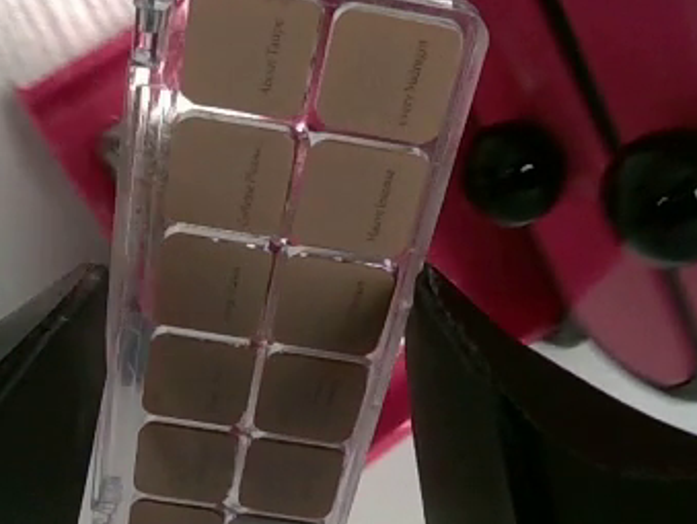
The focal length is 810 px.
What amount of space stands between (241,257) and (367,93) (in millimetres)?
34

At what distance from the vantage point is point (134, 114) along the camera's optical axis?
12.0cm

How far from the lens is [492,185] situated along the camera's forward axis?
225 millimetres

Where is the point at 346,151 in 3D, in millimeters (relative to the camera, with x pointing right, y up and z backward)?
(0, 17, -121)

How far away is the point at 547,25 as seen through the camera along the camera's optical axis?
196 millimetres

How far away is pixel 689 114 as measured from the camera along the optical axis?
17.6 cm

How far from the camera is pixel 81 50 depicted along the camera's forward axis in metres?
0.260

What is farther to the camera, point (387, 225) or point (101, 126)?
point (101, 126)

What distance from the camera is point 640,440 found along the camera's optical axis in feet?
0.247

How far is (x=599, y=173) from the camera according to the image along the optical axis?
0.216 metres

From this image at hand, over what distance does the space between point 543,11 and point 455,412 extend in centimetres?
12.5

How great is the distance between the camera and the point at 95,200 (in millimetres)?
234

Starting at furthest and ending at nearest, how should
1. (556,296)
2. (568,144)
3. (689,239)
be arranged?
(556,296)
(568,144)
(689,239)

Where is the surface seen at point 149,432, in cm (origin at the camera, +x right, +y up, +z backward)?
(-3.7, -3.1, -14.8)

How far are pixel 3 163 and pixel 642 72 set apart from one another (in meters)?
0.195

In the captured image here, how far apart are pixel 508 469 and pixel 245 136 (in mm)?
63

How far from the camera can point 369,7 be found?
0.364ft

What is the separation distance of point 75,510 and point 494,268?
225mm

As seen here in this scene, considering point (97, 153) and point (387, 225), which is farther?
point (97, 153)

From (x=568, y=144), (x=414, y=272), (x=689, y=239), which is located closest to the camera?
(x=414, y=272)

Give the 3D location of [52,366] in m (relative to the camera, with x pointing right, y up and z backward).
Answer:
(-0.040, -0.014, -0.108)

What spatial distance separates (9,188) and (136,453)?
14.3 cm

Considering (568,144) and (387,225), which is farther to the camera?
(568,144)
